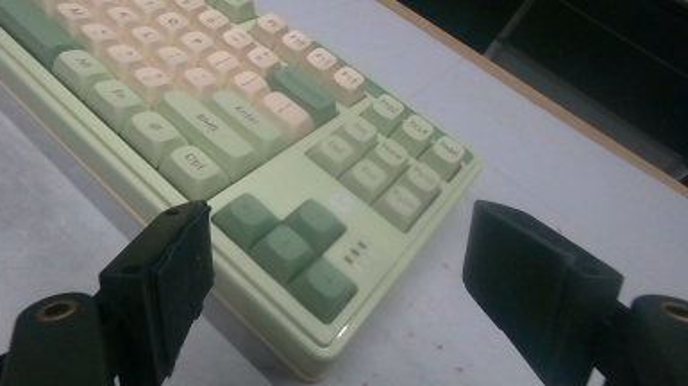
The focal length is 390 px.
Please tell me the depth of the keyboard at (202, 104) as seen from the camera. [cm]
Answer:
The keyboard at (202, 104) sits about 17.5 centimetres away.
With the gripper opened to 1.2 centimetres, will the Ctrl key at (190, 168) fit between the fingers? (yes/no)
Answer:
no
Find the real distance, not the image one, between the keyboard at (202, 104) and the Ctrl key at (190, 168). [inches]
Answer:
Just about 1.8 inches.
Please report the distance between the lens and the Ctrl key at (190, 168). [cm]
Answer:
Around 14.5 centimetres.
